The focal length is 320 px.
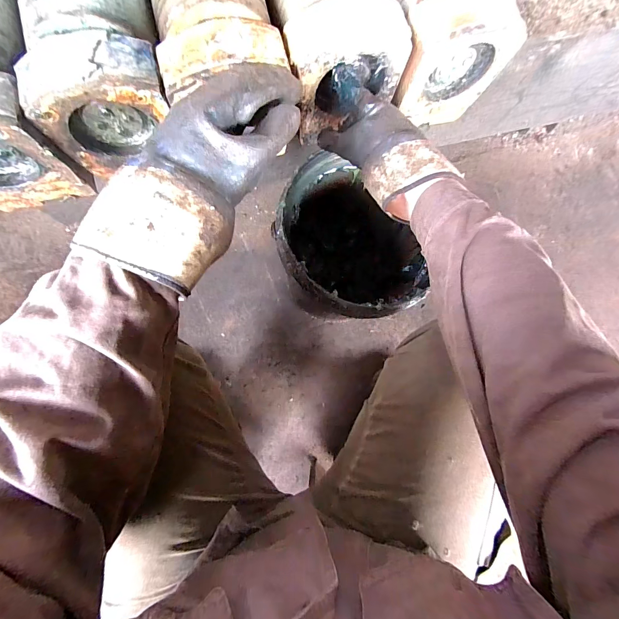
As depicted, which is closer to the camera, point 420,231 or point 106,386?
point 106,386

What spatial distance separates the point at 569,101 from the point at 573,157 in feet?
0.72

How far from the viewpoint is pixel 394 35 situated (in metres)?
0.41

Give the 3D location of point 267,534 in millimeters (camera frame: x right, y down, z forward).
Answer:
(-47, 248, 349)

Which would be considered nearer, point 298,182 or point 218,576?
point 218,576

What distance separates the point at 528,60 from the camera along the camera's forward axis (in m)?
0.64

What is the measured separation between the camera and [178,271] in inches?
8.74

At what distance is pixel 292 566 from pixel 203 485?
0.478 ft

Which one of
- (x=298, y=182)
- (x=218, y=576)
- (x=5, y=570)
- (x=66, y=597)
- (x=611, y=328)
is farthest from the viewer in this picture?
(x=611, y=328)

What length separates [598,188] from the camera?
0.98 m

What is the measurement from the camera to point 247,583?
0.23 m

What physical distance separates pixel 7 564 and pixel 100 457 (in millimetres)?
68

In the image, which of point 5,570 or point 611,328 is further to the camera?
point 611,328

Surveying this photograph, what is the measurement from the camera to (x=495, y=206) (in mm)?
927

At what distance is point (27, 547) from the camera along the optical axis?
0.650 feet

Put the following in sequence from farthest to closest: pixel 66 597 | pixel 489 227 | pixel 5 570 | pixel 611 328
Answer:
pixel 611 328 → pixel 489 227 → pixel 66 597 → pixel 5 570

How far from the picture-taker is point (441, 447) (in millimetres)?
336

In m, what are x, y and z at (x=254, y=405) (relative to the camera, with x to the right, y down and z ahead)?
(-0.139, 0.239, 0.783)

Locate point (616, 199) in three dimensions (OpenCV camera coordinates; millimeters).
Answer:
(943, -339, 983)

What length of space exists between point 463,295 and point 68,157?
1.731 feet

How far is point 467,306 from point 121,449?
0.33m

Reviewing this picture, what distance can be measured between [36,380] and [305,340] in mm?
635

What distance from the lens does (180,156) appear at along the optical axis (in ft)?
0.78
